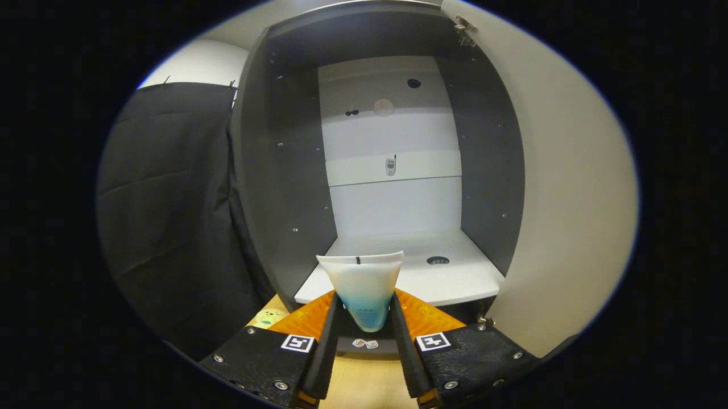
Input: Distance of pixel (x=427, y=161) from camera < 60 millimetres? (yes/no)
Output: No.
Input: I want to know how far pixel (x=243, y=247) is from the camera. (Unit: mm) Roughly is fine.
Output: 247
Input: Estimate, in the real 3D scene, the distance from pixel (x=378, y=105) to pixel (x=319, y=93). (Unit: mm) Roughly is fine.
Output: 56
